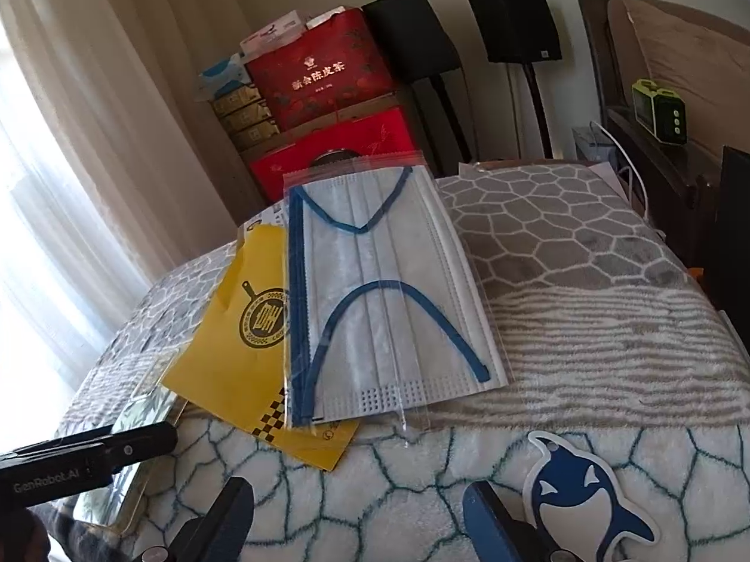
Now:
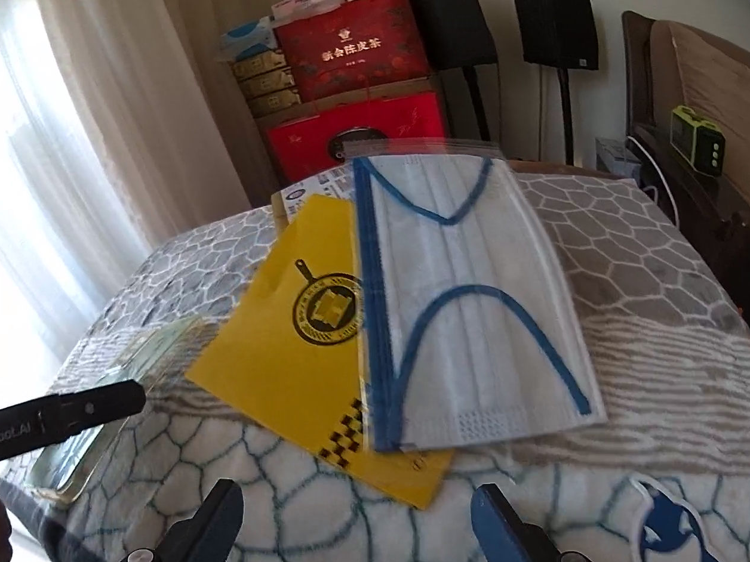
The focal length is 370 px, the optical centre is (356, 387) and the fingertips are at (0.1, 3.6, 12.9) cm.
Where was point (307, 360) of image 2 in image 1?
[249, 361]
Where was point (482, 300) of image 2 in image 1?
[385, 293]
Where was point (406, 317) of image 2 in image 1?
[322, 317]
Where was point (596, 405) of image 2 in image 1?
[496, 372]
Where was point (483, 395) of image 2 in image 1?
[383, 373]
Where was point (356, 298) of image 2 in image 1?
[285, 306]
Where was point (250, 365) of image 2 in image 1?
[207, 370]
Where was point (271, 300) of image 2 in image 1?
[224, 317]
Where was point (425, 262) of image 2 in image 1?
[339, 269]
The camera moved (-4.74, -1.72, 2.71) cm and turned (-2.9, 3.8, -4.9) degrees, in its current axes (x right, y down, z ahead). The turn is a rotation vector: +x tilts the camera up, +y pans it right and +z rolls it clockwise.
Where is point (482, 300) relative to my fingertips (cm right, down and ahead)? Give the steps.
Same point in image 1: (385, 293)
Lens distortion: small
Without the rotation = (385, 293) rotated by (2.9, -3.8, 4.9) degrees = (369, 275)
Parallax in x = 369 - 482 = -113 px
Pixels from centre = 369 - 356 = 13 px
Depth = (focal length * move right - pixels from centre * move ahead) / parallax = (370 * (-4.74) - 13 * 2.71) / (-113) = (-1753.8 - 35.23) / (-113) = -1789.03 / (-113) = 15.8 cm
Right of the camera ~ 5.7 cm
Down from the camera ~ -4.0 cm
Offset = (right, down, depth) - fingertips = (5.7, -4.0, 15.8) - (0.1, 3.6, 12.9) = (5.6, -7.6, 2.9) cm
Would the fingertips close on that exact spot? no
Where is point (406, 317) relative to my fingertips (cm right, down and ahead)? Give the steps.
Same point in image 1: (322, 317)
Lens distortion: small
Without the rotation = (322, 317) rotated by (2.9, -3.8, 4.9) degrees = (304, 293)
Parallax in x = 304 - 406 = -102 px
Pixels from centre = 304 - 356 = -52 px
Depth = (focal length * move right - pixels from centre * move ahead) / parallax = (370 * (-4.74) - (-52) * 2.71) / (-102) = (-1753.8 - (-140.92)) / (-102) = -1612.88 / (-102) = 15.8 cm
Right of the camera = (x - centre x) * depth / focal length = (406 - 356) * 15.8 / 370 = 2.1 cm
Down from the camera = (y - centre y) * depth / focal length = (317 - 387) * 15.8 / 370 = -3.0 cm
Offset = (right, down, depth) - fingertips = (2.1, -3.0, 15.8) - (0.1, 3.6, 12.9) = (2.0, -6.6, 2.9) cm
Would the fingertips close on that exact spot? no
